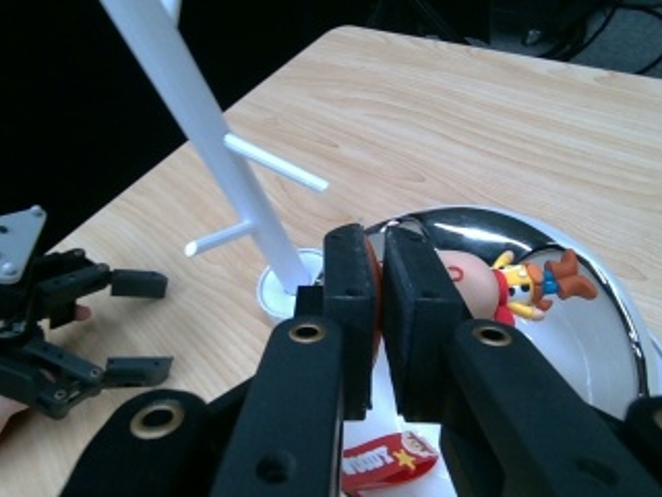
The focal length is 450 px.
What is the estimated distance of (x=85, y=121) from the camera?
79.1 centimetres

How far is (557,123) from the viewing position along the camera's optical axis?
13.55 inches

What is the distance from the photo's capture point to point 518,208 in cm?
30.8

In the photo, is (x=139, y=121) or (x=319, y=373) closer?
(x=319, y=373)

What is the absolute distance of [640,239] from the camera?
0.27 metres

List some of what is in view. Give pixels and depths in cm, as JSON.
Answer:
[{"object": "shiny metal bowl", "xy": [613, 332], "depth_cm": 14.5}, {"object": "white stand", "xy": [209, 125], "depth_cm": 20.4}]

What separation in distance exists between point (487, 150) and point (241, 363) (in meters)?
0.24

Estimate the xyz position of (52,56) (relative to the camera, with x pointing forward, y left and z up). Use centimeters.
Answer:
(71.8, 44.4, 30.6)

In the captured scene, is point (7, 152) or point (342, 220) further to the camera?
point (7, 152)

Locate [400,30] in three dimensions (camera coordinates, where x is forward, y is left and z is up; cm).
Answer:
(133.1, -20.6, 65.0)

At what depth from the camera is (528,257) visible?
15.1 centimetres

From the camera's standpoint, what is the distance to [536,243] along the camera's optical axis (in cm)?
15.2

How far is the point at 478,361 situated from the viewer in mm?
66

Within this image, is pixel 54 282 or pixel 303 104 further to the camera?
pixel 303 104

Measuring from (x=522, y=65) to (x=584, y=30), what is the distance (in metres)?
1.25

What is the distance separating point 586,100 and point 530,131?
0.171 feet

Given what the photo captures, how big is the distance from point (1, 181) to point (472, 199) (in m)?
0.77

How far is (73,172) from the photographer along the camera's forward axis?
811 millimetres
